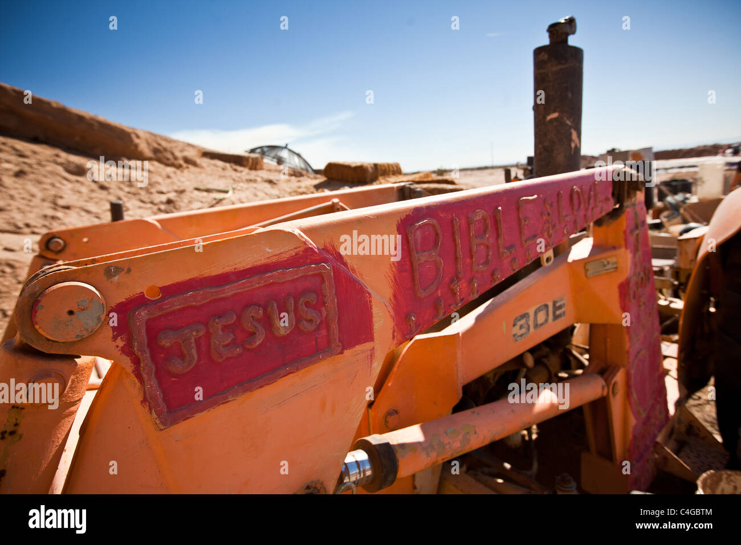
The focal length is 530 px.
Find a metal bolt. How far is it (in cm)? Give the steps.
Position in the image: (68, 311)
Endpoints: (32, 318), (104, 303)
Size in the image = √((104 - 32)² + (318 - 303)²) = 74 px
Actual size ≈ 7.7 cm
Depth = focal length × actual size / size in the image = 530 × 7.7 / 74 = 55.1 cm
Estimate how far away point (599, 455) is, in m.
1.35
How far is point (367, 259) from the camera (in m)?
0.71
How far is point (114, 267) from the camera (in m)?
0.56
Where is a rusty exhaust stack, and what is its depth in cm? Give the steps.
Position in the image: (558, 101)
Endpoints: (555, 174), (561, 19)
Size in the image = √((561 - 555)² + (174 - 19)²) = 155 px
Actual size ≈ 55.5 cm
Depth = focal length × actual size / size in the image = 530 × 55.5 / 155 = 189.8 cm
